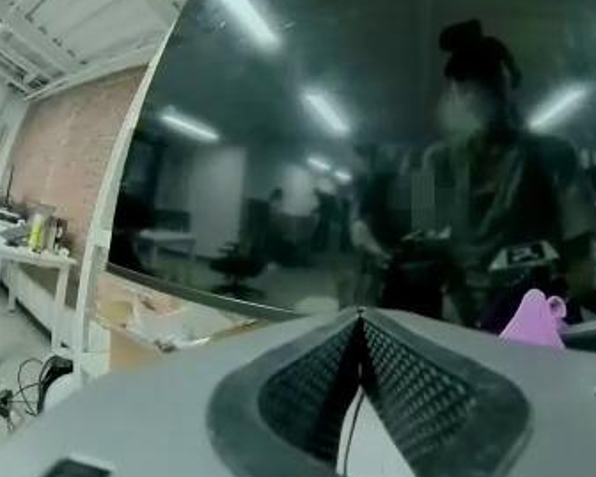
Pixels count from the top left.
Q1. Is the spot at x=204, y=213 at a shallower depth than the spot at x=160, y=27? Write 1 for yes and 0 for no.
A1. 1

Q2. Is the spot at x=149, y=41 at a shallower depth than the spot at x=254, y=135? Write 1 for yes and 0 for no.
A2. 0

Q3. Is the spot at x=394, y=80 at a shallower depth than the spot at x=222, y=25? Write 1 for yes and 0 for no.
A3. 1

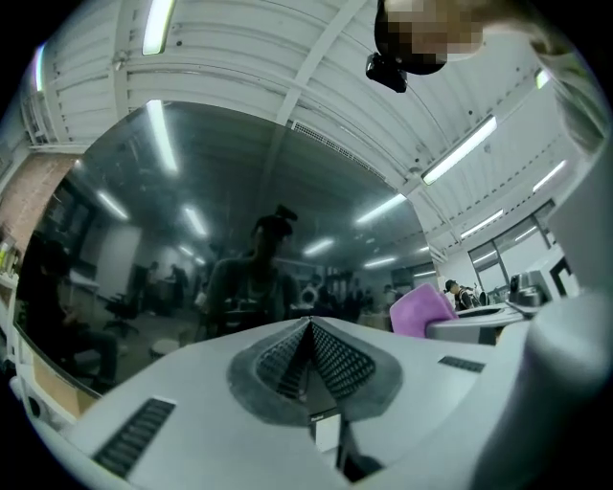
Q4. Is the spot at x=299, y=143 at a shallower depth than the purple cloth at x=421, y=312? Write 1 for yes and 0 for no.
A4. 0

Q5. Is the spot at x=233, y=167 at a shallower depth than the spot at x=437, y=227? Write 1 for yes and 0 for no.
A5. 1

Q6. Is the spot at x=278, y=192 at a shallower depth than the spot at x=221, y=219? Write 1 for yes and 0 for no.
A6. 0

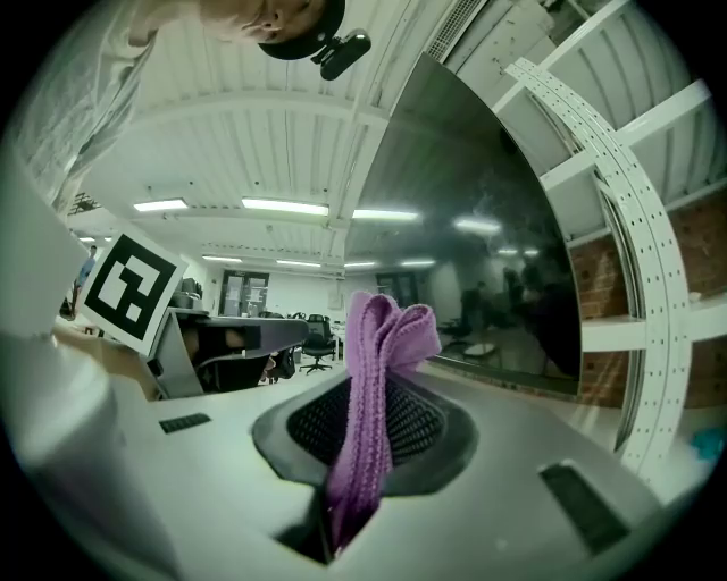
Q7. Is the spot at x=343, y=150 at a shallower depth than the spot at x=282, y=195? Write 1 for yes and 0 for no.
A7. 1

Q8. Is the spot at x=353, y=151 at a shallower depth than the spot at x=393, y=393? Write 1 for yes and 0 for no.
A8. 0

